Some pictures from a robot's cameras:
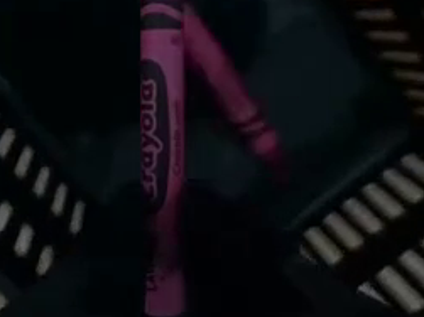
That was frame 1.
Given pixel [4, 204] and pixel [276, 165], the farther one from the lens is pixel [276, 165].
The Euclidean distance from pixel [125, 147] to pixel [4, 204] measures 4.3 cm.
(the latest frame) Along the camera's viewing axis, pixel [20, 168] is 13.6 cm out.
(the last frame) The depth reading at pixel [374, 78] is 16.7 cm.
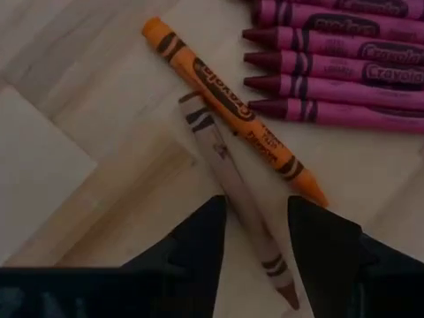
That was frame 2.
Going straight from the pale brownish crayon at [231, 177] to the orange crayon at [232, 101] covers 2.8 cm.
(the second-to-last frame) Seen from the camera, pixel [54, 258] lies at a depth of 12.6 cm.
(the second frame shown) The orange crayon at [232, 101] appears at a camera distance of 10.3 cm.
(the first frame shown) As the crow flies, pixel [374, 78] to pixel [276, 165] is 3.8 cm.
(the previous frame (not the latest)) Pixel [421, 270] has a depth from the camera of 14.8 cm.
